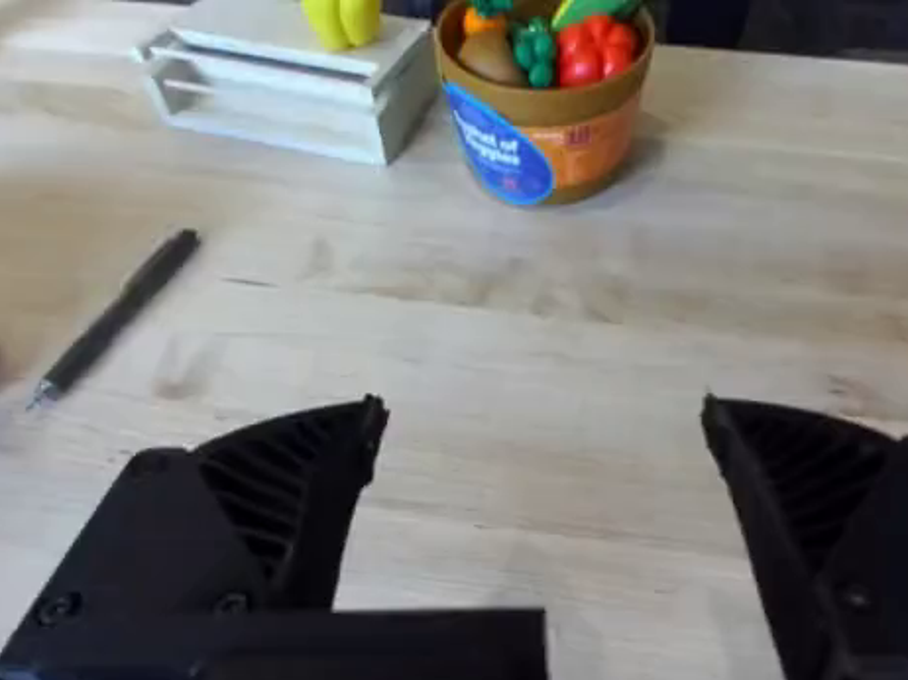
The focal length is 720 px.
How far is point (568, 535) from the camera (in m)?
0.357
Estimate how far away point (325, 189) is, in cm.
50.4
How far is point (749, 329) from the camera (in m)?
0.432
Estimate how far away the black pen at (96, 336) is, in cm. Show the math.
Actual size ≈ 14.1 cm
Endpoints: (32, 408), (194, 230)
Size in pixels = √((194 − 32)² + (408 − 230)²) = 241 px
Depth = focal length × actual size ÷ size in pixels = 720 × 14.1 ÷ 241 = 42.1 cm
